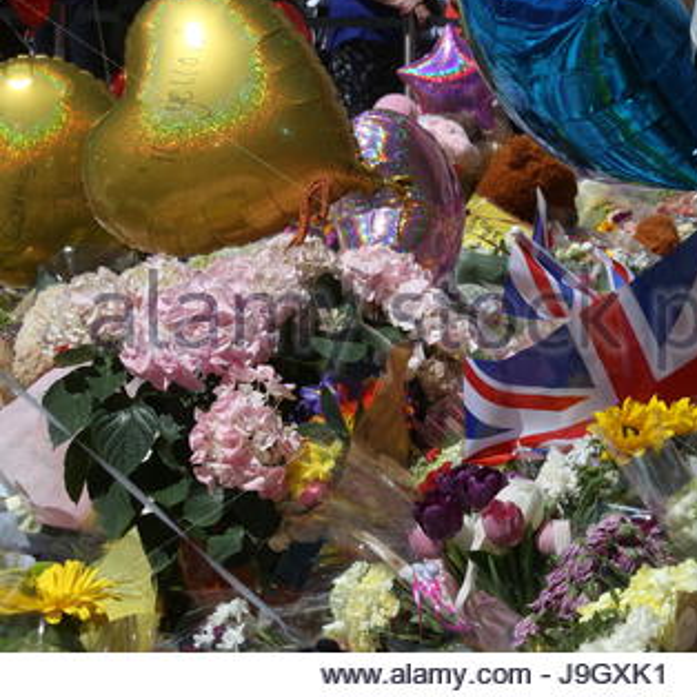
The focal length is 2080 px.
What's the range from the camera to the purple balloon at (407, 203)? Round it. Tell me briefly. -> 11 feet from the camera.
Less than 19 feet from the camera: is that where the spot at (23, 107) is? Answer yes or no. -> Yes
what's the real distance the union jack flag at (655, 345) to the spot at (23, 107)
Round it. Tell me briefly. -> My estimate is 5 feet.
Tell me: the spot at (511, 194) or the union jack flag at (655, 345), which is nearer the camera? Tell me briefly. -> The union jack flag at (655, 345) sits closer.
